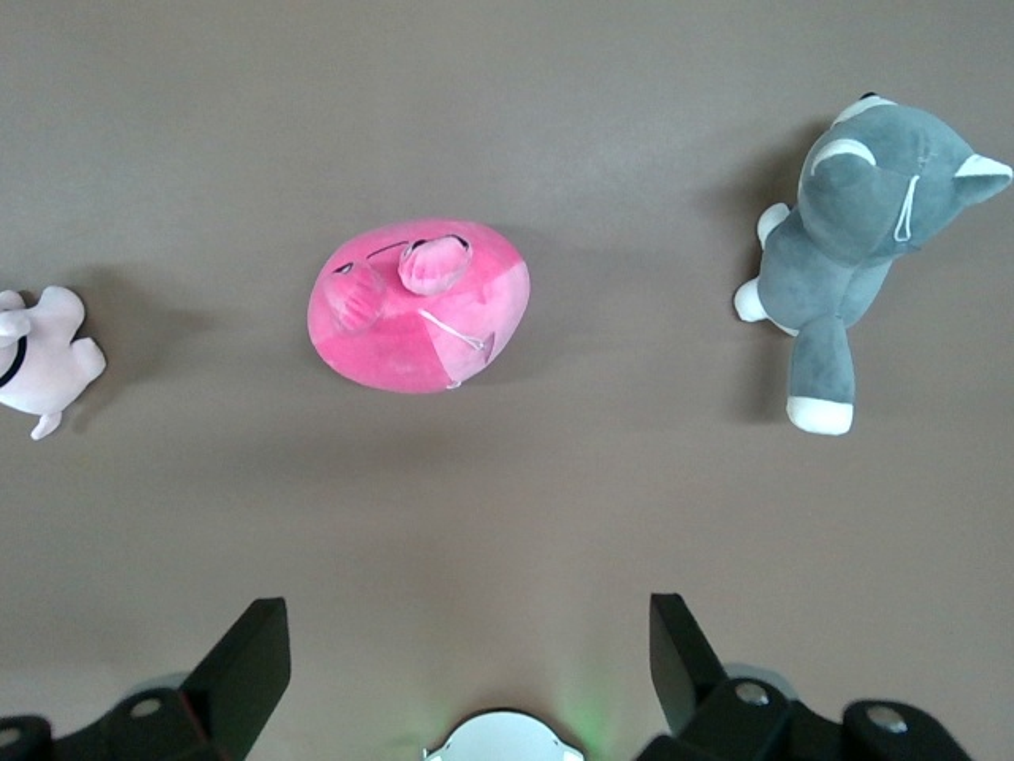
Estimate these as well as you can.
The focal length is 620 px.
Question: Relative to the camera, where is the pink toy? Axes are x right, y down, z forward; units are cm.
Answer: (-6.6, -5.8, 45.0)

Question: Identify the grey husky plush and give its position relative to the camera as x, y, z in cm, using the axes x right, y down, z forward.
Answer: (27.0, -10.0, 47.5)

